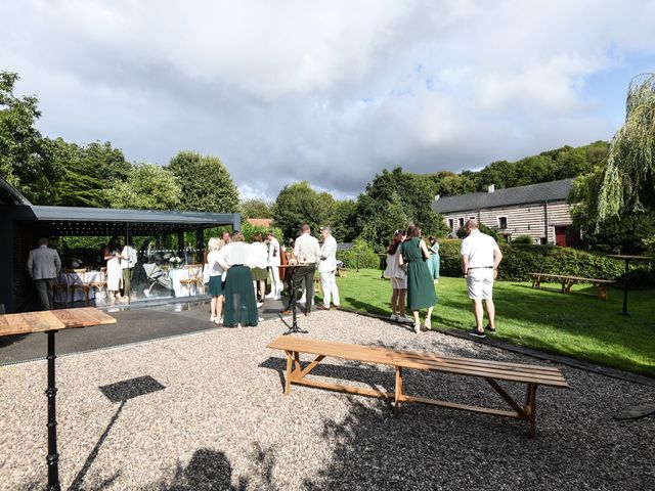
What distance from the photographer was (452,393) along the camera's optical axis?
13.8 feet

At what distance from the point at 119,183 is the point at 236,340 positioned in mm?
38913

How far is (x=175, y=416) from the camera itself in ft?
12.0

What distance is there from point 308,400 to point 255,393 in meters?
0.63

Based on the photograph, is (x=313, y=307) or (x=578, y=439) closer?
(x=578, y=439)

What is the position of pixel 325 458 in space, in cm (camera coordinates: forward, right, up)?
(293, -1, -166)

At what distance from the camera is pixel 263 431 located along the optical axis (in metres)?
3.37

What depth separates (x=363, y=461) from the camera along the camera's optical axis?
2875mm

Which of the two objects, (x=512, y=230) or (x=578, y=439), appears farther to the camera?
(x=512, y=230)

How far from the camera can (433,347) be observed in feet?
19.4

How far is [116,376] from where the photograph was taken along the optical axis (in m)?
4.85

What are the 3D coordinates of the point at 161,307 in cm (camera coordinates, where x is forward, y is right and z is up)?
(1057, -467, -174)

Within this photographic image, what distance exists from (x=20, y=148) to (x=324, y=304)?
56.8ft

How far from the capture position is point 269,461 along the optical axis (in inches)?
114

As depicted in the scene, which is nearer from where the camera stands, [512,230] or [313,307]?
[313,307]

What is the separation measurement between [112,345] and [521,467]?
6214mm

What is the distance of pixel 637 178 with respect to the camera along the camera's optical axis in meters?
9.54

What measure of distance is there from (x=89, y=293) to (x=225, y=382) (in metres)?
9.66

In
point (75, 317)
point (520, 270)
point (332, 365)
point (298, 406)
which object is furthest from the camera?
point (520, 270)

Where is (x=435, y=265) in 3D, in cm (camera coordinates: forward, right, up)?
(1297, 372, -69)

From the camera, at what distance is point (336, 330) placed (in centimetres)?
710

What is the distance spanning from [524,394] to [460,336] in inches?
87.1

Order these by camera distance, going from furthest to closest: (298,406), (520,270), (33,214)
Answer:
(520,270) → (33,214) → (298,406)
